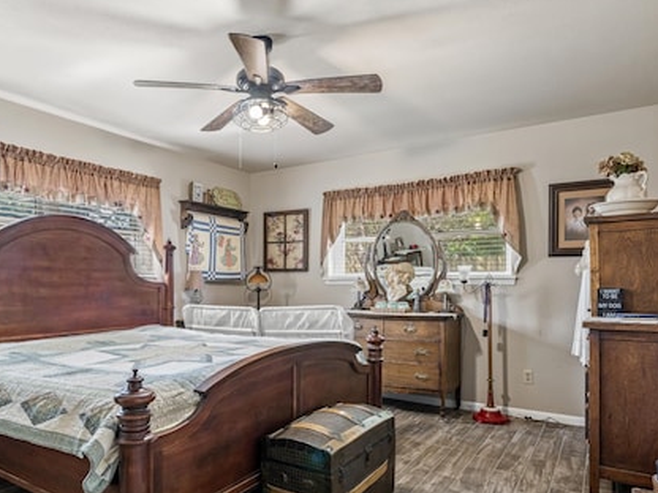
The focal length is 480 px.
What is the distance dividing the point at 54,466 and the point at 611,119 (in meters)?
4.69

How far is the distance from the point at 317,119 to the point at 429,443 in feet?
8.22

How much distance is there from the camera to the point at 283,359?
256cm

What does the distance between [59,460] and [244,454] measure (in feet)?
2.67

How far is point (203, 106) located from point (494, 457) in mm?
3428

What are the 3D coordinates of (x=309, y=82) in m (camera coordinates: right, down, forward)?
(-0.12, -0.91, 2.75)

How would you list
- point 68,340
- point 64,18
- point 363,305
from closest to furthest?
point 64,18, point 68,340, point 363,305

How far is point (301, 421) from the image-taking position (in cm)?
241

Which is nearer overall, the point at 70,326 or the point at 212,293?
the point at 70,326

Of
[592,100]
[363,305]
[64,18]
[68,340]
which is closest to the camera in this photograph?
[64,18]

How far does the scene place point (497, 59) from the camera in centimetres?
326

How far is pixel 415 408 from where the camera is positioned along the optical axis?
4688mm

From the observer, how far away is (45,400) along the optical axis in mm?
1978

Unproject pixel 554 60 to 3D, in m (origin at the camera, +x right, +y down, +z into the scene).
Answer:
(1.43, -1.18, 3.33)

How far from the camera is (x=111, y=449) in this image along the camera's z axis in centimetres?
167

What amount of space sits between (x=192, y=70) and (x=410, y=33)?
1404 millimetres

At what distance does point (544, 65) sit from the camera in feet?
11.1

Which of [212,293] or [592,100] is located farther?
[212,293]

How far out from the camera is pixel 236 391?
2.20 m

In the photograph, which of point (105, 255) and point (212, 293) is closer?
point (105, 255)

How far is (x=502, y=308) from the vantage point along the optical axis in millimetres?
4649

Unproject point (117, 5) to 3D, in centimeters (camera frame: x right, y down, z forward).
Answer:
(-109, -123, 247)

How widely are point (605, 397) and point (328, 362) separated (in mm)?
1506
